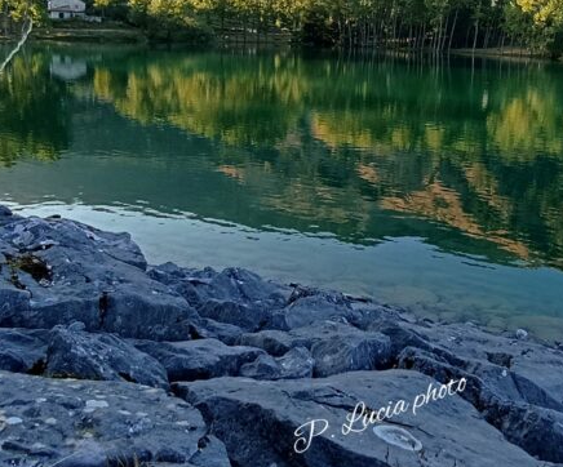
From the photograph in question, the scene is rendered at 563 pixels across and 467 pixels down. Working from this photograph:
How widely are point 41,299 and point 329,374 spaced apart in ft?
12.0

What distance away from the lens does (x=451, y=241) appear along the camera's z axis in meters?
23.9

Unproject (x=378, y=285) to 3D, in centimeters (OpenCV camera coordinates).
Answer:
(277, 143, 2021)

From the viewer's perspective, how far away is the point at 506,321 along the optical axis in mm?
17923

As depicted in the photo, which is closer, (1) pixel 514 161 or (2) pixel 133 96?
(1) pixel 514 161

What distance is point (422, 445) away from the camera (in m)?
6.41

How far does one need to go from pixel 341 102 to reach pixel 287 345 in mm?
49949

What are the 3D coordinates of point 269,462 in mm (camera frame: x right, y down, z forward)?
(-71, 1818, 6029)

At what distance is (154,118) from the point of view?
47.0 meters

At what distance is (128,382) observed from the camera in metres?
7.03

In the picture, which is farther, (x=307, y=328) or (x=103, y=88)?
(x=103, y=88)

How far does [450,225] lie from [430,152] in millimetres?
13824

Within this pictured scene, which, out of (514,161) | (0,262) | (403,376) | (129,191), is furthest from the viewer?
(514,161)

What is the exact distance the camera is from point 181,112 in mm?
49399

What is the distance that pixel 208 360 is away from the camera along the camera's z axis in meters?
8.59

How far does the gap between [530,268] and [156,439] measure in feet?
59.4

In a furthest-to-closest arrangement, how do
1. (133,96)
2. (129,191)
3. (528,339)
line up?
(133,96), (129,191), (528,339)

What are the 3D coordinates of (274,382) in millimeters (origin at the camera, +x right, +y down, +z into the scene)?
(-43, 1512, 7657)

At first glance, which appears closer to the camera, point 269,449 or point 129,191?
point 269,449

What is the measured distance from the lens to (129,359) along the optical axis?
770 centimetres

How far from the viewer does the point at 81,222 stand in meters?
24.8

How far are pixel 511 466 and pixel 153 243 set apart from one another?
17778 mm

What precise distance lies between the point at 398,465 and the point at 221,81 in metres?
66.2
